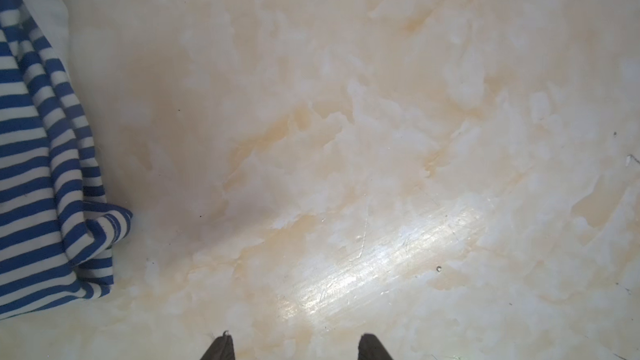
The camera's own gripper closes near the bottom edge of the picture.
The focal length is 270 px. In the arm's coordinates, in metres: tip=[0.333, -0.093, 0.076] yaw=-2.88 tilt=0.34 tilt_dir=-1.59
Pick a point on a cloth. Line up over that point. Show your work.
Cloth: at (11, 226)
Where the gripper would land: (277, 275)
Gap right in the picture ≈ -0.119 m
Gap up in the picture ≈ 0.036 m
Picture right, in the arm's axes = (cos(yaw), sin(yaw)) = (cos(-2.88), sin(-2.88)) = (-0.966, -0.259)
Picture up, in the arm's axes = (-sin(yaw), cos(yaw)) = (0.259, -0.966)
Move = gap right * picture right + gap up * picture up = -0.119 * (-0.966, -0.259) + 0.036 * (0.259, -0.966) = (0.124, -0.004) m
Target = tip + move = (0.333, -0.093) + (0.124, -0.004) = (0.457, -0.097) m
Length of the move = sqrt(0.124^2 + (-0.004)^2) = 0.124 m
Lined up before the move (within 0.02 m)? 0.124 >= 0.02, so no
